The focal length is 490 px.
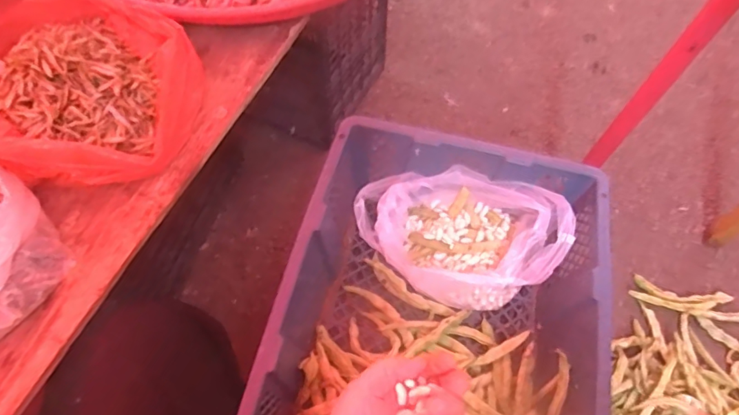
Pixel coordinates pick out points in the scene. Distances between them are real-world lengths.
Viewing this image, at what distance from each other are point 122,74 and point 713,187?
1.199 metres

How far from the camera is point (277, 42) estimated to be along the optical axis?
687 millimetres

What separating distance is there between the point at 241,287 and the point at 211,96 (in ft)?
1.568

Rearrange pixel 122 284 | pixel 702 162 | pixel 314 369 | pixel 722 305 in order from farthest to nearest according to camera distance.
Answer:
1. pixel 702 162
2. pixel 722 305
3. pixel 122 284
4. pixel 314 369

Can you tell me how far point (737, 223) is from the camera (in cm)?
92.7

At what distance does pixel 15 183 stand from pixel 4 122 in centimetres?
7.5

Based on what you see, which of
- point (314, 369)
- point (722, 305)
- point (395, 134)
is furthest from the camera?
point (722, 305)

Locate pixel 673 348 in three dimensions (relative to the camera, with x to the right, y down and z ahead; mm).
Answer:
(562, 261, 905)

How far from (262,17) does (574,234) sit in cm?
49.6

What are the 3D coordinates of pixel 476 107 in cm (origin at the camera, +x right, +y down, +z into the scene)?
(26.6, -24.9, 122.0)

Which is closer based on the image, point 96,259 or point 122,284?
point 96,259

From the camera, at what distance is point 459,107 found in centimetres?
122.4

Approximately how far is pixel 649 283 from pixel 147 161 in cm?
92.9

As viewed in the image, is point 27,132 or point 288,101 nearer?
point 27,132

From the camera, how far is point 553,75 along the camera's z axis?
1.274 meters

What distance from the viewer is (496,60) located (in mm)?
1303

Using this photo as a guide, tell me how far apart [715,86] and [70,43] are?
1411mm

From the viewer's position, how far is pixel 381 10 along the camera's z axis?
3.637ft

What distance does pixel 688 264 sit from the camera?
1.004 metres

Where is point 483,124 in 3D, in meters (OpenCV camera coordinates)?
(0.279, -0.203, 1.195)

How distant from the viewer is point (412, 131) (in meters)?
0.639

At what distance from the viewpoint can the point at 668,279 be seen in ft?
3.225

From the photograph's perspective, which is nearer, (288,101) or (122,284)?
(122,284)
